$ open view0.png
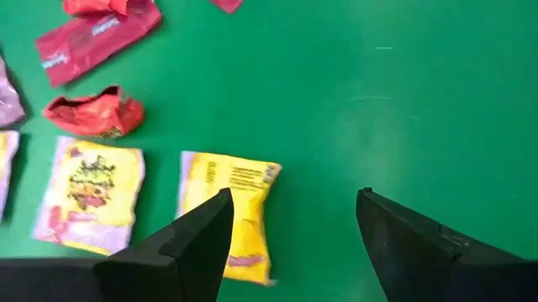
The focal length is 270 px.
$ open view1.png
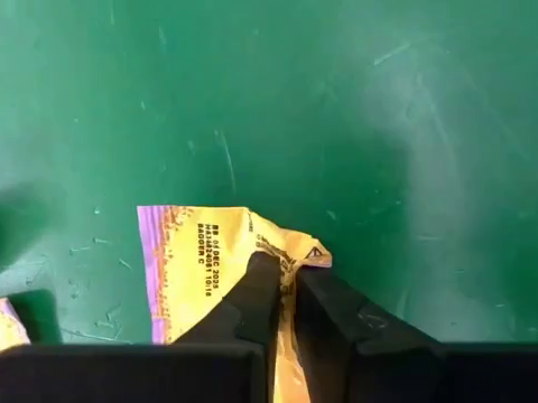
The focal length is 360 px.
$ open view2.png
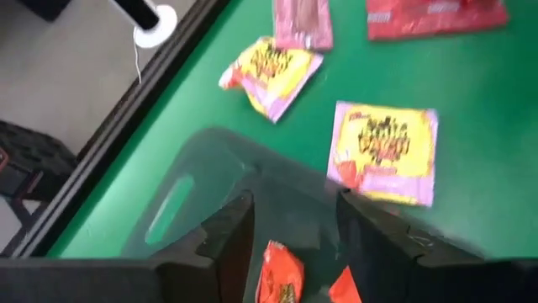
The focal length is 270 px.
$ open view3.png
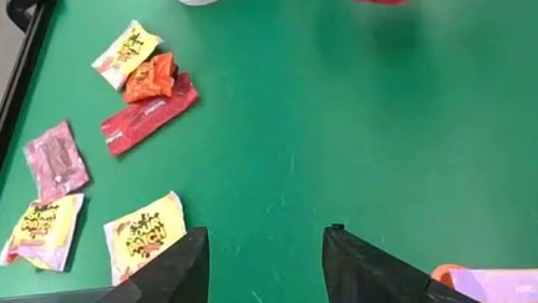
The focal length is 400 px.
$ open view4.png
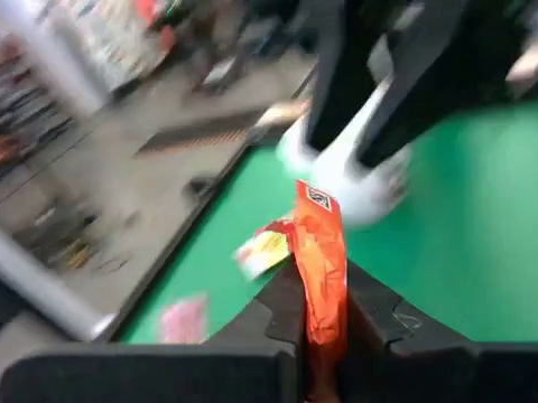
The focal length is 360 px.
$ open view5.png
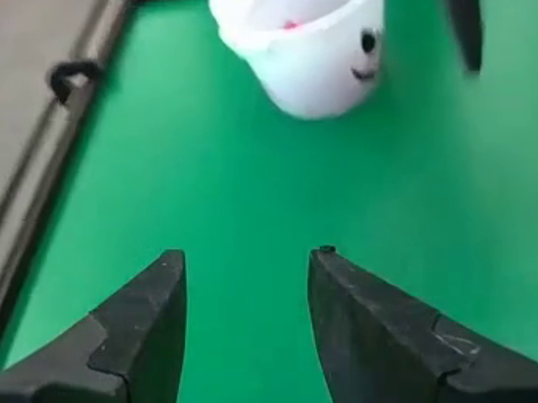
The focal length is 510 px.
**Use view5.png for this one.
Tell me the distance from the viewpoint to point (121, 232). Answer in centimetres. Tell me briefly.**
Looking through the camera, point (121, 232) is about 46.8 cm away.

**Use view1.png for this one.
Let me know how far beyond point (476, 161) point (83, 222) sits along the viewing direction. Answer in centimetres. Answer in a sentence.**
The depth of point (83, 222) minus the depth of point (476, 161) comes out to 2.7 cm.

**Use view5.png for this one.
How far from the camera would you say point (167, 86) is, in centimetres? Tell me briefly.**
The camera sees point (167, 86) at a depth of 56.0 cm.

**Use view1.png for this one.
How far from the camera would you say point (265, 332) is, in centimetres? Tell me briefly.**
From the lens, point (265, 332) is about 6.2 cm away.

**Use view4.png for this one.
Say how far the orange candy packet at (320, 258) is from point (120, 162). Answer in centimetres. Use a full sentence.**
Going straight from the orange candy packet at (320, 258) to point (120, 162) covers 407.9 cm.

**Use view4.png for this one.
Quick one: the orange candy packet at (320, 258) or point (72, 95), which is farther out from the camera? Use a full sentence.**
From the camera's viewpoint, the farther of point (72, 95) and the orange candy packet at (320, 258) is point (72, 95).

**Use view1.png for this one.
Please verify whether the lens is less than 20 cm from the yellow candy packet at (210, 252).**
Yep.

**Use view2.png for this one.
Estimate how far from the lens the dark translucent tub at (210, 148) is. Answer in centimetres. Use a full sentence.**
Measured from the camera, the dark translucent tub at (210, 148) is 19.3 cm away.

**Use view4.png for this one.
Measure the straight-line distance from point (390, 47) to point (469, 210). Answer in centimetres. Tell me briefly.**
Straight-line distance, point (390, 47) to point (469, 210): 27.9 cm.

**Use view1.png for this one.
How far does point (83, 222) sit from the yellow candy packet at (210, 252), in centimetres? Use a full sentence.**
From the yellow candy packet at (210, 252) to point (83, 222) it is 5.3 cm.

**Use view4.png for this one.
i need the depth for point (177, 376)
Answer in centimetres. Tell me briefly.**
The range from the camera to point (177, 376) is 3.6 cm.

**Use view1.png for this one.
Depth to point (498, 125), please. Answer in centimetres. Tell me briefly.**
The depth of point (498, 125) is 10.3 cm.

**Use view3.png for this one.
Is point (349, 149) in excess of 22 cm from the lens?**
Yep.

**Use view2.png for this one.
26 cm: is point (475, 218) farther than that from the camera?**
Nope.

